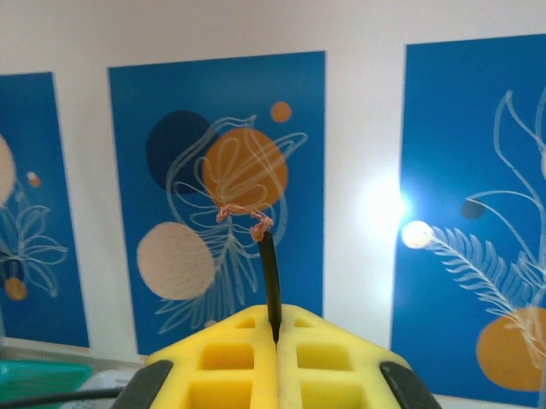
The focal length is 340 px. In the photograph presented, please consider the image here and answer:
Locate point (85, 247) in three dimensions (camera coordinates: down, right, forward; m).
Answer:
(0.094, -0.406, 0.728)

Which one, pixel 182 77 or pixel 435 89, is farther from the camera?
pixel 182 77

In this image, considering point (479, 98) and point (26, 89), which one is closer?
point (479, 98)

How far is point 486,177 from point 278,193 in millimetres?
341

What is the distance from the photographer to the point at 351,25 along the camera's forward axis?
1.746 ft

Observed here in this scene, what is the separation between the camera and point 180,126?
0.627m

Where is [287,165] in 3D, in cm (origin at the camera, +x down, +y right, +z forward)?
(-6.9, 2.8, 59.8)

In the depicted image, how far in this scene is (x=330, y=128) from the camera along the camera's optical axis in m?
0.569

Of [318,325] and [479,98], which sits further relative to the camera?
[479,98]

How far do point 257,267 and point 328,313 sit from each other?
161 millimetres

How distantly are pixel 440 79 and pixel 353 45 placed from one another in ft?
0.480

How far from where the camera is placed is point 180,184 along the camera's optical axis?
25.59 inches

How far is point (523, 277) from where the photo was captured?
546mm

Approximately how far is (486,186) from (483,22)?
246 millimetres

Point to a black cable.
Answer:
(270,273)

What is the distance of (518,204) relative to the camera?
0.527 metres

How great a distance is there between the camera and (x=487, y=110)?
20.17 inches

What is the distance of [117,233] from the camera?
0.704 metres
